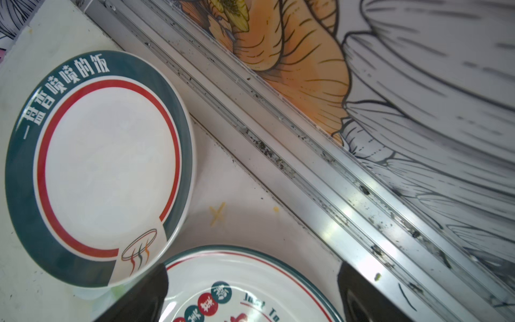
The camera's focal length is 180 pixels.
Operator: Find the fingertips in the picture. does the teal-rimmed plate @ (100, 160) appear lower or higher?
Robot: Higher.
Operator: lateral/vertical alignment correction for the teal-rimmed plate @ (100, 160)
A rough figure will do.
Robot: 6 in to the left, 0 in up.
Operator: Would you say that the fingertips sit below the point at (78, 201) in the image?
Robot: Yes.
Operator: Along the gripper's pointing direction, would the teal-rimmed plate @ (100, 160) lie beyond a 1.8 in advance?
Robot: Yes.
